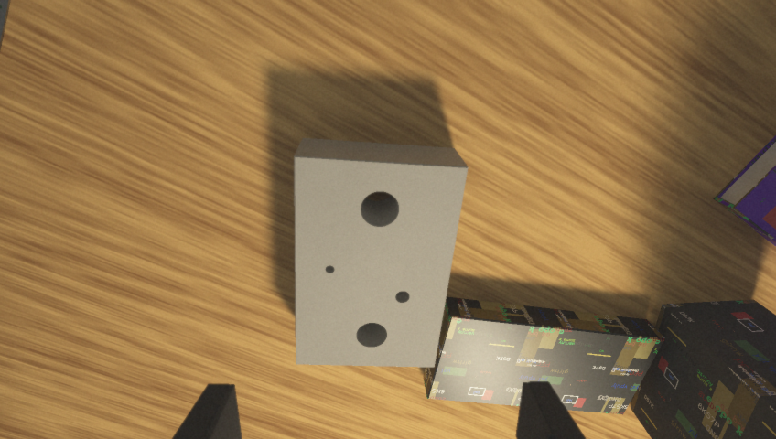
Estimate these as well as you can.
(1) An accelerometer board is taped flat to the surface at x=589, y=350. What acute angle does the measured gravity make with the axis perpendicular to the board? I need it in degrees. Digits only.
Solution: 0
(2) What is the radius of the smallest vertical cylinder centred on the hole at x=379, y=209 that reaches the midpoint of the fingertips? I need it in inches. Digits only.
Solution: 1
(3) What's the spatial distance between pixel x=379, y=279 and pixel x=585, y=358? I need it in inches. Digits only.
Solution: 6
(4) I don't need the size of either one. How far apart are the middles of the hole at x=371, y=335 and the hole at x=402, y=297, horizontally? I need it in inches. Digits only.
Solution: 1
